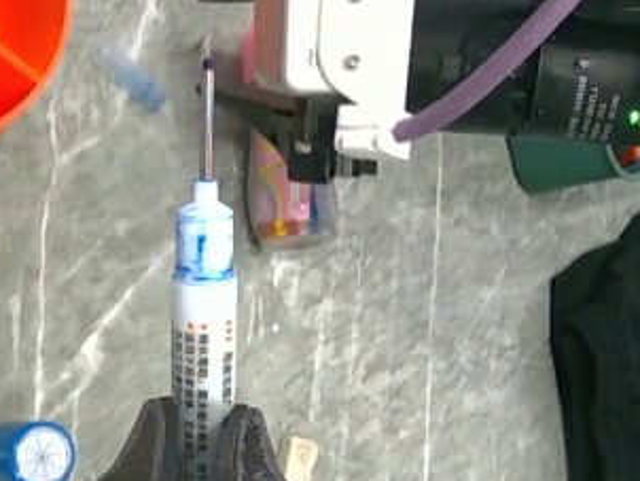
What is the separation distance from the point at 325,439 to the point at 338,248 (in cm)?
12.0

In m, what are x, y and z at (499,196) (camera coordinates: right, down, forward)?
(0.139, -0.033, 0.670)

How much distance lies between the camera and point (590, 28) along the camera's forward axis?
0.32m

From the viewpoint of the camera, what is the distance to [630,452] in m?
0.67

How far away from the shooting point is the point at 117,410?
39.8cm

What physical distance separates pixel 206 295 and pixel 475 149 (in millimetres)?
550

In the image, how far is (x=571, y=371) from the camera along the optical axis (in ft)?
2.19

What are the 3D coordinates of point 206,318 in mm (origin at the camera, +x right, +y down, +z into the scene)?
(-18, 13, 134)

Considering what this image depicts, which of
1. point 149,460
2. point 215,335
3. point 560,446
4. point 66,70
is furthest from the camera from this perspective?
point 560,446

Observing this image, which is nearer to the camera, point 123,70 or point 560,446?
point 123,70

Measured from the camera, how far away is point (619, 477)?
0.65m

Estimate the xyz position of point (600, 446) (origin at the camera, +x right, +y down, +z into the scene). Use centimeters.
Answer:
(21.7, 16.0, 65.0)

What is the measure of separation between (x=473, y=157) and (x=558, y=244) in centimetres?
12.4

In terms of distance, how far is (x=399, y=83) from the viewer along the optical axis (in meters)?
0.28

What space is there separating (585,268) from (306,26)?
1.711 ft

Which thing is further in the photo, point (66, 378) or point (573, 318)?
point (573, 318)

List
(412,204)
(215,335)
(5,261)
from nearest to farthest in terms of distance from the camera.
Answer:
1. (215,335)
2. (5,261)
3. (412,204)

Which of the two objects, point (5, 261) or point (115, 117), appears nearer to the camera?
point (5, 261)

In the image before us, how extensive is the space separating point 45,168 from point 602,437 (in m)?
0.47

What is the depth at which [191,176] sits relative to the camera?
461mm

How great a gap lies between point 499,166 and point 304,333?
0.26m

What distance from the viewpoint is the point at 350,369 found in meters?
0.52

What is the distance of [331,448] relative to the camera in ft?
1.62
